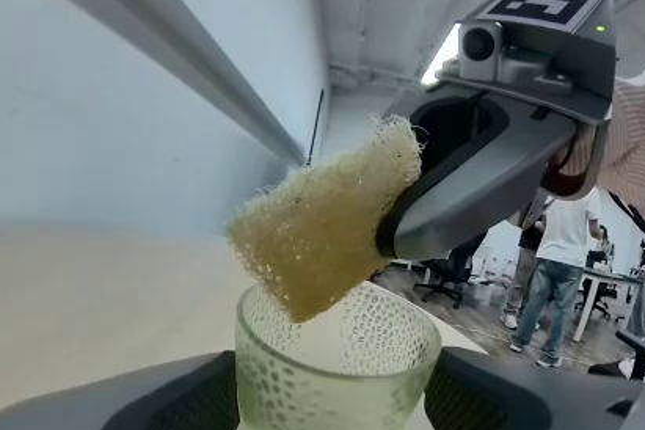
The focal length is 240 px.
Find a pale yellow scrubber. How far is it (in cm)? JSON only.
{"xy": [302, 237], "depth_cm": 7.5}
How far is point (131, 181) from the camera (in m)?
0.694
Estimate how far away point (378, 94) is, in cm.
384.2
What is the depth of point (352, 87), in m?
3.750
